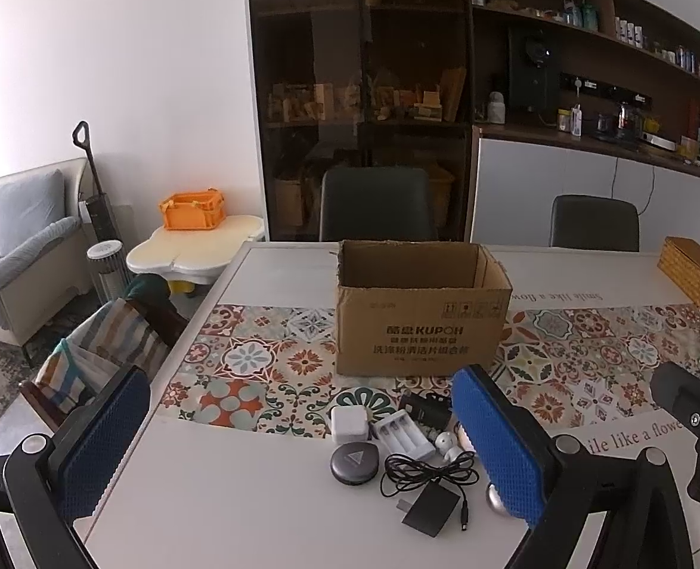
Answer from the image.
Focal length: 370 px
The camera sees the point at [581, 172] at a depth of 1.22 m.
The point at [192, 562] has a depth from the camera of 0.27 m.
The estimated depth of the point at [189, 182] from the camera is 1.79 m.
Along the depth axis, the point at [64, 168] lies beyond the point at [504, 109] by 0.29 m.
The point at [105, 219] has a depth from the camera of 1.65 m.
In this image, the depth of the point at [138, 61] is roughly 1.44 m.
